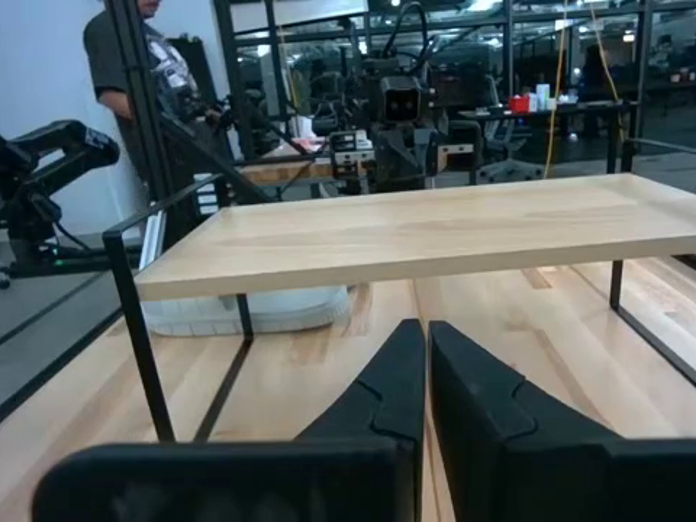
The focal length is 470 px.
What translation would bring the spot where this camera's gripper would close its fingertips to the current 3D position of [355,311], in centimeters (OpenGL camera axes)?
(-1.0, -4.3, -46.3)

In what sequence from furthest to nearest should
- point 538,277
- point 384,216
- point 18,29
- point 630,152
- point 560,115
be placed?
1. point 560,115
2. point 18,29
3. point 538,277
4. point 630,152
5. point 384,216

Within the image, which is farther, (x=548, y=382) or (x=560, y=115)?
(x=560, y=115)

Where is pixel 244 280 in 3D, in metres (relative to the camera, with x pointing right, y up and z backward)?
(-0.061, -0.011, -0.286)

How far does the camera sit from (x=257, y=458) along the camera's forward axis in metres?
0.035

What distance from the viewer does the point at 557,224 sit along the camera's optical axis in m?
0.316

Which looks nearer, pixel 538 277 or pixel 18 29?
pixel 538 277

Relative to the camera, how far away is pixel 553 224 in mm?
317

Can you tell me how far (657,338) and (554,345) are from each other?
101mm

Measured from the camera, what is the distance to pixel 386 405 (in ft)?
0.219

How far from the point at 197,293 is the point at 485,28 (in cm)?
498.0

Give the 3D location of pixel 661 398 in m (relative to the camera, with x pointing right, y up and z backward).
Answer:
(0.250, -0.110, -0.354)

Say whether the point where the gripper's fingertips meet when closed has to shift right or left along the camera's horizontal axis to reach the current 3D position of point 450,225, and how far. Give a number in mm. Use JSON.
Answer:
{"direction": "right", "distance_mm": 54}

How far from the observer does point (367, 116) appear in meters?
0.606

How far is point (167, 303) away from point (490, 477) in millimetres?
539

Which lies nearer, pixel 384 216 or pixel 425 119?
pixel 384 216

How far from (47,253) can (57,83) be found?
307.2 centimetres

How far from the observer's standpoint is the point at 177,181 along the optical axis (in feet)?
2.522

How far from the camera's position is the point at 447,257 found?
0.279 meters

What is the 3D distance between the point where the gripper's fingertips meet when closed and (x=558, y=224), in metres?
0.247

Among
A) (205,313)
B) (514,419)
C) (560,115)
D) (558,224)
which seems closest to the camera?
(514,419)

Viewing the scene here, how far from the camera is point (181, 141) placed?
0.737m

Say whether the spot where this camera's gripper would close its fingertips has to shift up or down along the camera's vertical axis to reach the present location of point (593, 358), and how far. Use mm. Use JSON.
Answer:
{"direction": "down", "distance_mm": 73}

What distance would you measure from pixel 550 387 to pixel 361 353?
0.182 meters

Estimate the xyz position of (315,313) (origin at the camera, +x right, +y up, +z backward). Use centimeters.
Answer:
(-3.5, -5.8, -52.7)

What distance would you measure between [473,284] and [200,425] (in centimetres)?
36.7

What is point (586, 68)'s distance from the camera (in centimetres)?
428.6
